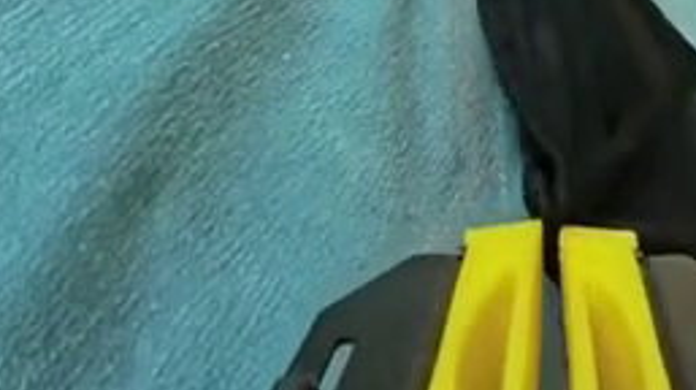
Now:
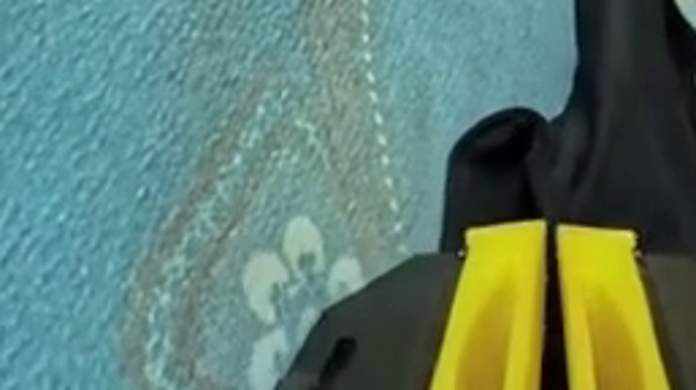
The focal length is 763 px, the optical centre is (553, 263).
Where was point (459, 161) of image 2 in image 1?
hidden
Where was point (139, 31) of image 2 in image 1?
[353, 180]
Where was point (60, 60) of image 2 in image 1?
[307, 196]
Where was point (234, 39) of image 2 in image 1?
[414, 189]
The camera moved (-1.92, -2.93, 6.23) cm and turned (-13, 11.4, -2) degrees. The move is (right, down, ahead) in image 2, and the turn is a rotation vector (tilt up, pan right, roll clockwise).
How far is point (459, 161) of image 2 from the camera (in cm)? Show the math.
Same point in image 1: hidden, so can't triangulate
Depth by eye ≈ 24.6 cm
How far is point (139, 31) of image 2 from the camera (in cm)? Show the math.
Same point in image 1: (353, 180)
Lens distortion: too large to triangulate
Depth by eye ≈ 12.6 cm
